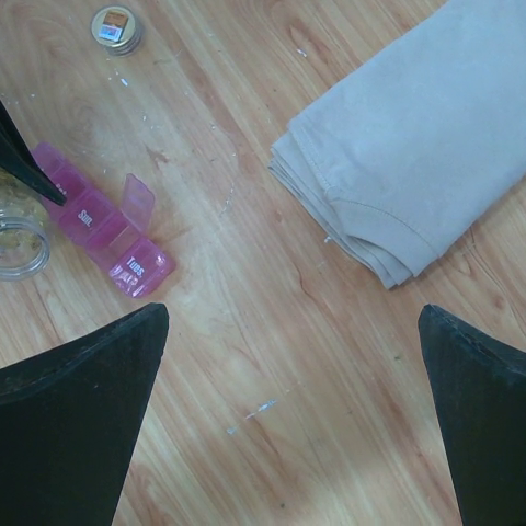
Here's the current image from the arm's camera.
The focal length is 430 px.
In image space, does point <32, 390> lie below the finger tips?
Yes.
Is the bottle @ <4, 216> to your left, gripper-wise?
Yes.
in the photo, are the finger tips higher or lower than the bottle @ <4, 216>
Lower.
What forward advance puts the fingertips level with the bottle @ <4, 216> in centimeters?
~9.3 centimetres.
